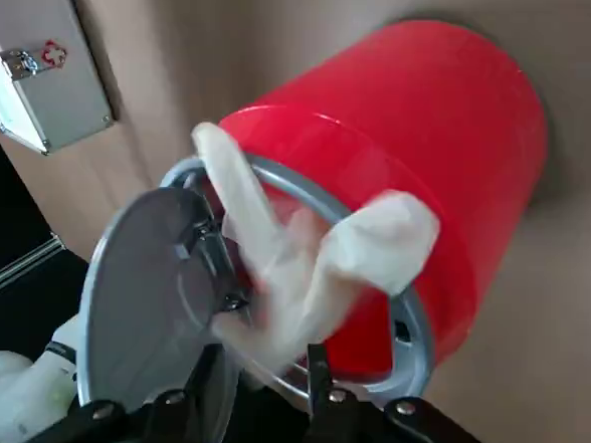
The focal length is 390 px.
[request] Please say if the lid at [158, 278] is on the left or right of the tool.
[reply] left
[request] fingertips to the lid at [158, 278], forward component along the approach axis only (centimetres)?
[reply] roughly 2.4 centimetres
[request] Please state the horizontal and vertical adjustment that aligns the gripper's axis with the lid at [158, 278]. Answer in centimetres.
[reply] 5.0 centimetres left / 2.7 centimetres up
